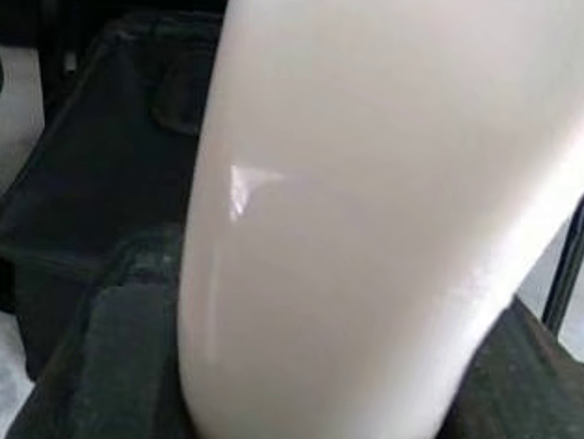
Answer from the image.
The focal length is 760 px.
In the comparison between point [84, 142] and point [499, 12], the closer to the camera is point [499, 12].
In the comparison between point [525, 30] and point [30, 319], the closer to the camera is point [525, 30].
The actual distance between point [525, 30] and point [30, 319] is close to 0.759 m.
Point [517, 92] has a depth from the camera of 0.072 m.
The vector from point [491, 144] to point [84, 142] has a length of 0.794 m.
The z-distance from the camera to point [491, 144] is 0.073 m.
